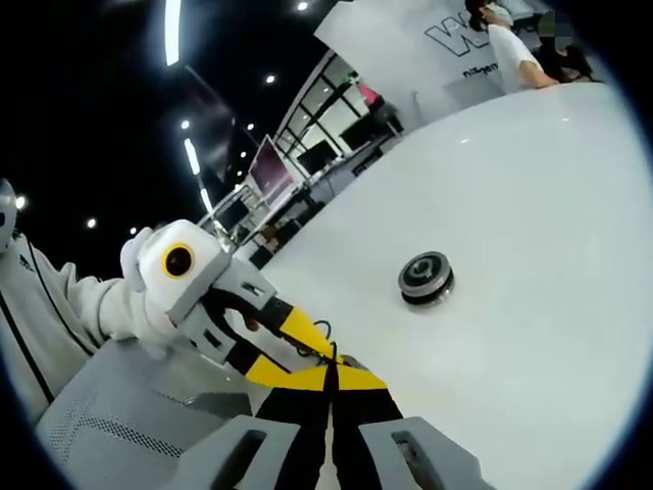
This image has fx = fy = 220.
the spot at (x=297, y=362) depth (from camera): 7.5in
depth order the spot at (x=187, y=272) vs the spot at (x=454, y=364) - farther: The spot at (x=187, y=272)
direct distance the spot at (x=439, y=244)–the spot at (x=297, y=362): 7.0in
